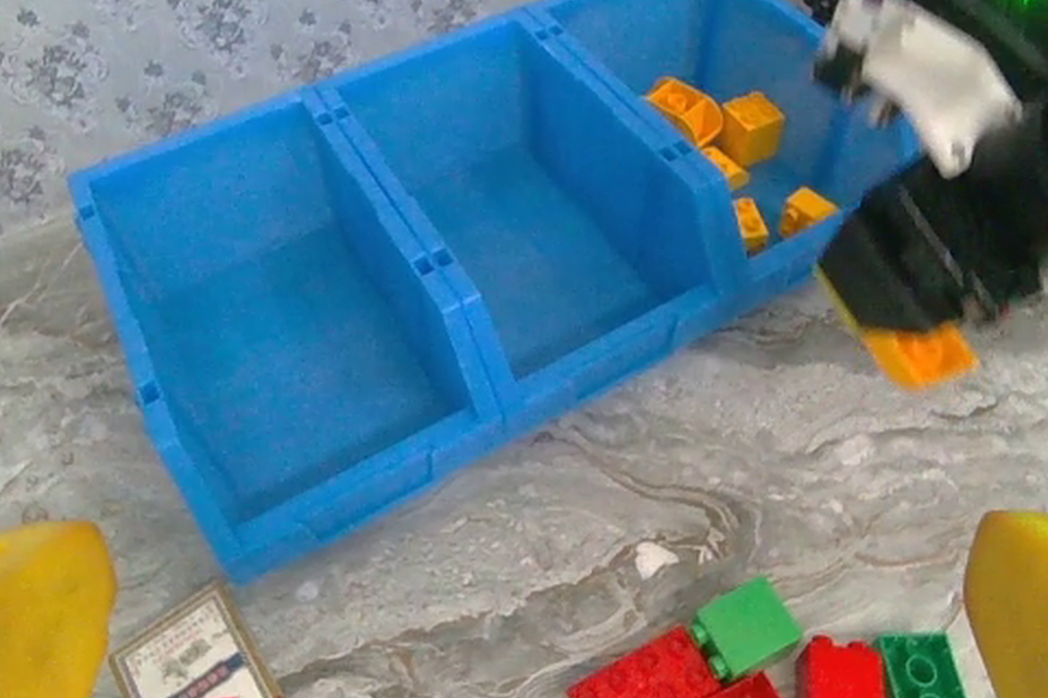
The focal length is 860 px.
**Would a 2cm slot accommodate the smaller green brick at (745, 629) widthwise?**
No.

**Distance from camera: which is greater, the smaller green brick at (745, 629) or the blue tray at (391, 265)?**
The blue tray.

